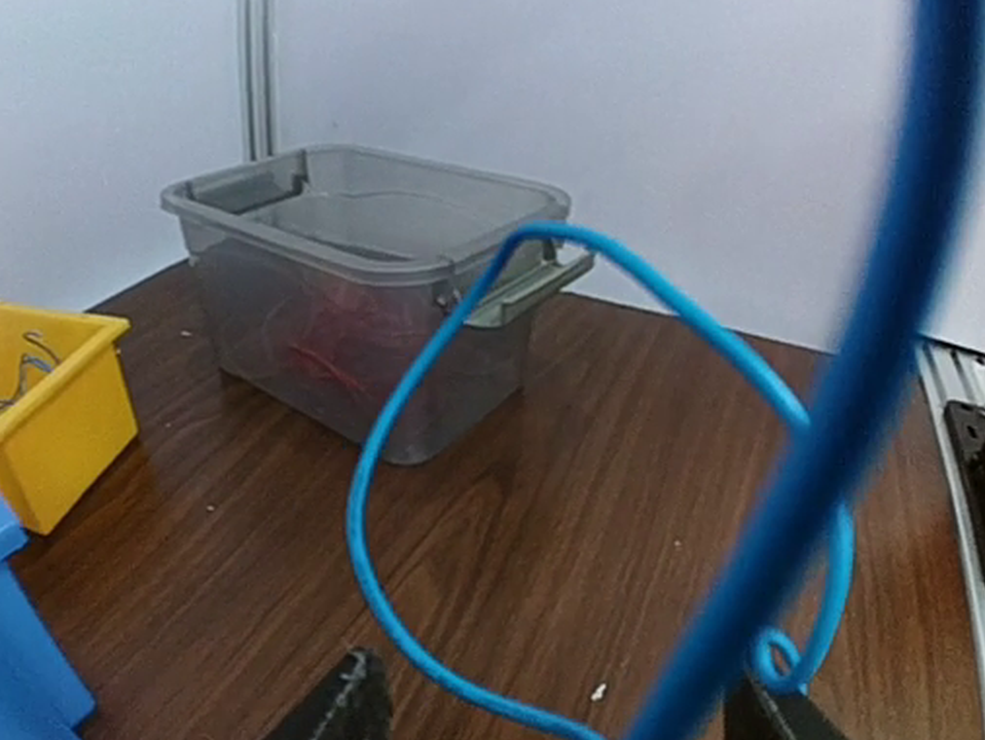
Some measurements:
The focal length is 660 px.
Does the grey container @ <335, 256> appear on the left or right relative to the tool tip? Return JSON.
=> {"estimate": "left"}
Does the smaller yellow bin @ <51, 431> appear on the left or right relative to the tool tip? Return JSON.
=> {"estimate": "left"}
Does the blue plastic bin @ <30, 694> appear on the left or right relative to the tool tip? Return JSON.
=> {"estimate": "left"}
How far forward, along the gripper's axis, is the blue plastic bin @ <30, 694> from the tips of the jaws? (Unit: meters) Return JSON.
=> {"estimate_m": 0.030}
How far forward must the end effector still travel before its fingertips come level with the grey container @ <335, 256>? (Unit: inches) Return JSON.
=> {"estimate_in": 8.7}
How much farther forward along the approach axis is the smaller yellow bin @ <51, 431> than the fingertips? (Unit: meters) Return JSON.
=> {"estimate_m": 0.166}
